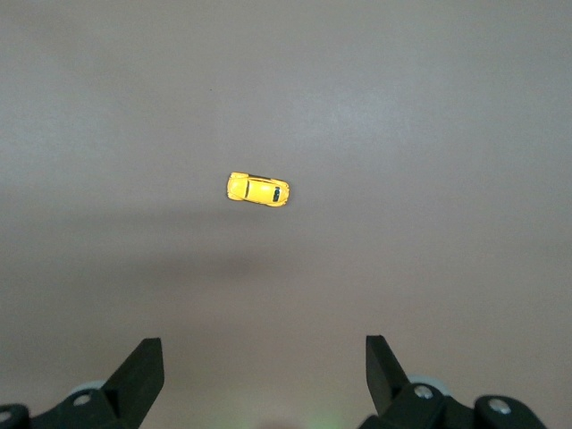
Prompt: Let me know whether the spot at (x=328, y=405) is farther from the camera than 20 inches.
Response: yes

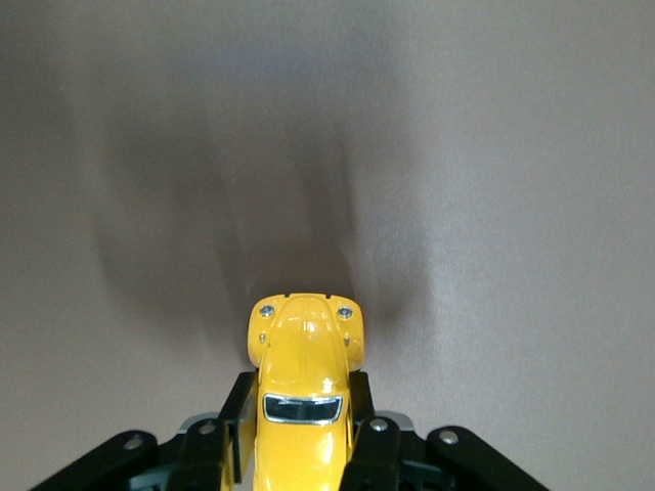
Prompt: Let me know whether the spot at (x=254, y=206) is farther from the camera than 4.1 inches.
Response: yes

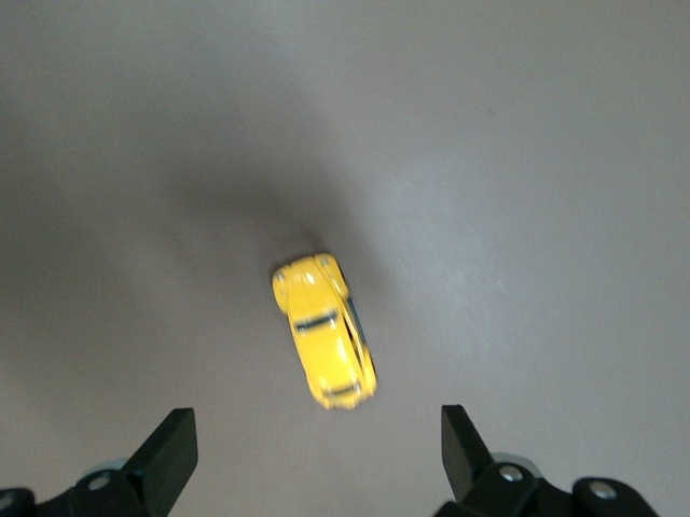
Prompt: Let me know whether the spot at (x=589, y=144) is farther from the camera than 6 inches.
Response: yes

